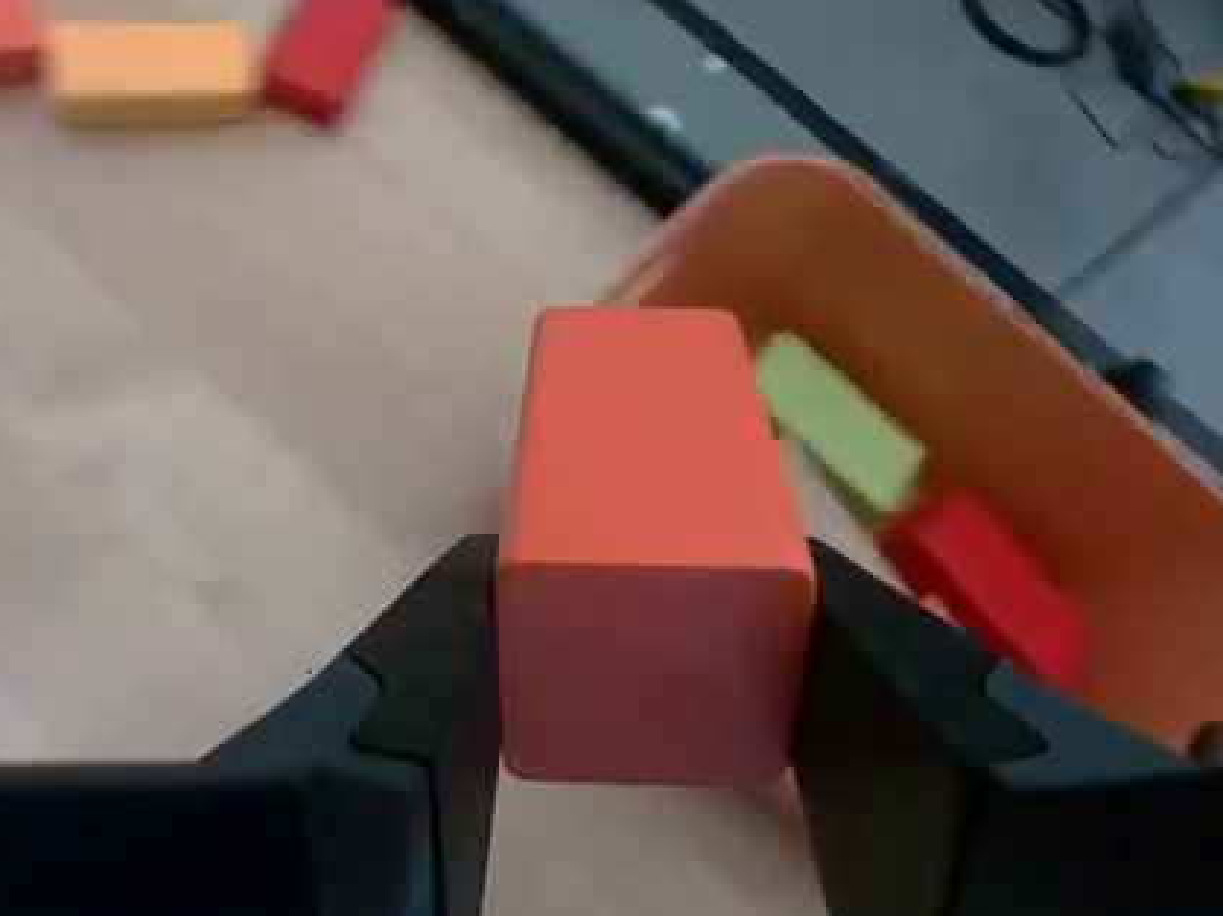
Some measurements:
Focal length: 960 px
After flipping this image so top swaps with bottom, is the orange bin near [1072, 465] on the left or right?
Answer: right
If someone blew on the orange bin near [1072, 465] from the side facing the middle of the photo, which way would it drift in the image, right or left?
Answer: right
